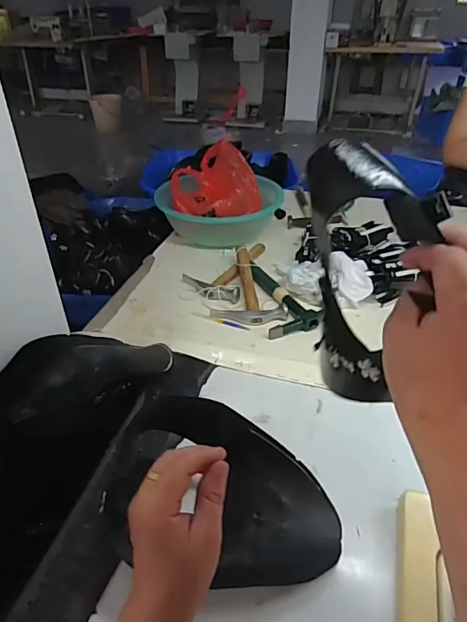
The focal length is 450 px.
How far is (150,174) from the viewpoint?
5.625 ft

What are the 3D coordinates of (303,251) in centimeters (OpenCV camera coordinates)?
(15.1, -12.8, 98.6)

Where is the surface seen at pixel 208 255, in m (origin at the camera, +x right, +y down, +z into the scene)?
(-0.058, -0.128, 1.043)

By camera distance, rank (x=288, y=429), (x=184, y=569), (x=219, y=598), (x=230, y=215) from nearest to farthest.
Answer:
(x=184, y=569) → (x=219, y=598) → (x=288, y=429) → (x=230, y=215)

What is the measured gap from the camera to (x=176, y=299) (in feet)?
2.935

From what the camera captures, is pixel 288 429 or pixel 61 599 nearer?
pixel 61 599

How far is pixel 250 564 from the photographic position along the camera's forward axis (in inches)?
16.55

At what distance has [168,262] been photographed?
1.016m

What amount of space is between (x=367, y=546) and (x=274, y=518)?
0.304 ft

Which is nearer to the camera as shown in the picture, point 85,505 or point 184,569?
point 184,569

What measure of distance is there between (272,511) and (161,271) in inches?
25.02

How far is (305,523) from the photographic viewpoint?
458mm

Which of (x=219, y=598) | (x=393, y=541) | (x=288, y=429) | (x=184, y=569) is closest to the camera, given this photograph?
(x=184, y=569)

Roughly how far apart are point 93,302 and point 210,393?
571 mm

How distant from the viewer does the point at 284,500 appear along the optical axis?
47.1cm

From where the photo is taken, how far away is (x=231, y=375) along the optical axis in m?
0.636

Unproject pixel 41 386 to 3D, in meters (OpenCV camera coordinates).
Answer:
(-0.258, 0.101, 0.600)

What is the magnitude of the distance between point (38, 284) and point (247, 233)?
53.2 cm

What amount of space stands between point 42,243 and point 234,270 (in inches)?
16.24

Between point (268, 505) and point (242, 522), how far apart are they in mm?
34

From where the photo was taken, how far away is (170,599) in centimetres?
30.3

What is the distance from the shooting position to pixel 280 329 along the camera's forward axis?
0.806 m

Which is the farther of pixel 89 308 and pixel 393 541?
pixel 89 308
